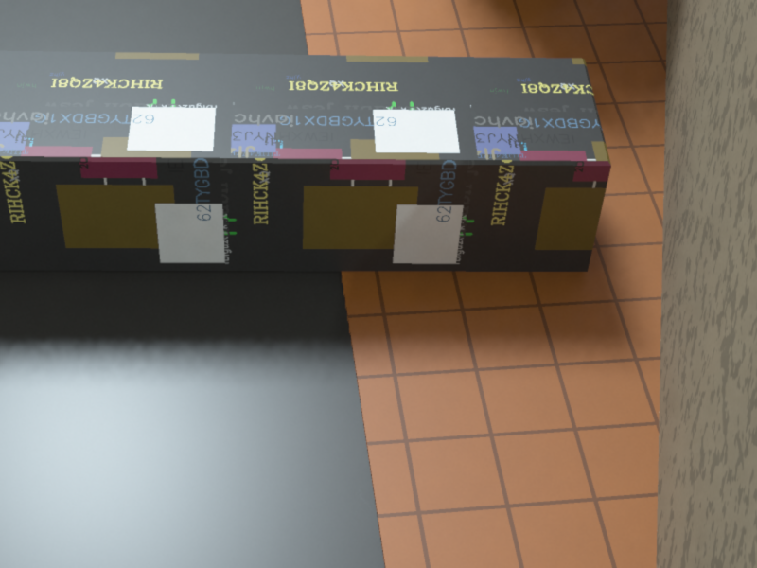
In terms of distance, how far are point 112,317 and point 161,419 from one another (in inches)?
1.39

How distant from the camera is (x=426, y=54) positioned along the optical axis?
418 millimetres

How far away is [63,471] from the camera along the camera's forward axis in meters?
0.304

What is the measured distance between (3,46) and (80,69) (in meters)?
0.082

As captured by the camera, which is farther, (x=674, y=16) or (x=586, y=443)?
(x=674, y=16)

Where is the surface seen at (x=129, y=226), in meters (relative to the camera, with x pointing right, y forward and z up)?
(-0.061, 0.335, 0.014)

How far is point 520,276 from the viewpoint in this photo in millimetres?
352

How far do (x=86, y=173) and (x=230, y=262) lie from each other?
0.145 ft

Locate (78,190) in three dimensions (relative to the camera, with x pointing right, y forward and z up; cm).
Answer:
(-7.2, 32.6, 2.2)

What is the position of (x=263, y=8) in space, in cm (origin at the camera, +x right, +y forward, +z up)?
(-3.7, 43.3, 8.7)

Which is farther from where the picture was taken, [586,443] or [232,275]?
[232,275]

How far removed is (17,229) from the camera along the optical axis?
33.4cm

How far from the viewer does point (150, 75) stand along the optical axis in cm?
34.2

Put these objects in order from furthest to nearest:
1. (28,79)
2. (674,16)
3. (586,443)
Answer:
(674,16) > (28,79) > (586,443)

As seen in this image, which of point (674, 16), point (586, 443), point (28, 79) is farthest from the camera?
point (674, 16)

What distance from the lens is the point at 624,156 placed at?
388 millimetres

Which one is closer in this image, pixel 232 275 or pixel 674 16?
pixel 232 275

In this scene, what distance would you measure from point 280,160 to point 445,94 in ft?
0.159

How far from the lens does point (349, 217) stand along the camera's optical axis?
336 millimetres

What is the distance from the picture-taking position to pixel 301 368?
328mm

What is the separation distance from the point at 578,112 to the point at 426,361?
7.3 cm

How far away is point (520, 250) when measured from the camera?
347 millimetres

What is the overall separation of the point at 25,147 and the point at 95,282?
0.042 m
